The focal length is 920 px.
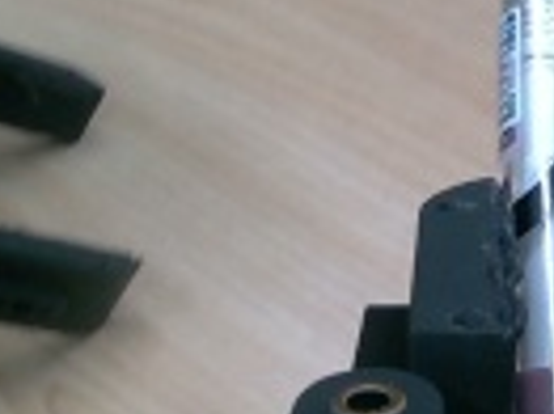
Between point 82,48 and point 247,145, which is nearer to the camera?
point 247,145

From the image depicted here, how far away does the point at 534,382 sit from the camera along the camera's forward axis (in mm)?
83

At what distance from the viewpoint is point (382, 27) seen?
332mm

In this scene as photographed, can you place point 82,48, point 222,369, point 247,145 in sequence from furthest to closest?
point 82,48 > point 247,145 > point 222,369

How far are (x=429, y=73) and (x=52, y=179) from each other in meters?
0.123

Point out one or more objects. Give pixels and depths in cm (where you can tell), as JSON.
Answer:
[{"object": "clear pen", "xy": [539, 95]}, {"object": "slim pen", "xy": [539, 14], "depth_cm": 11.1}]

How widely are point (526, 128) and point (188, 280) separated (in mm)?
176

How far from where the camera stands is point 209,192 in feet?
0.944

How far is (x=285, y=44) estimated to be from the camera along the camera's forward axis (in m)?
0.335

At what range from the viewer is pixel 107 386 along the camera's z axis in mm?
245

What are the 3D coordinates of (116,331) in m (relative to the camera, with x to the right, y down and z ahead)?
(-0.040, 0.033, 0.257)

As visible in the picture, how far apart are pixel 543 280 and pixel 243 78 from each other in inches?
9.69

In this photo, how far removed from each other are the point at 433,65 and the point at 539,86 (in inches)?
8.40

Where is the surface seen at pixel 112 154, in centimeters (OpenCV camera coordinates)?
(-5.0, -1.7, 31.0)

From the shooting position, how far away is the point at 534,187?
9.3 centimetres

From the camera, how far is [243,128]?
1.004 feet

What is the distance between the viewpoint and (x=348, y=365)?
232 mm
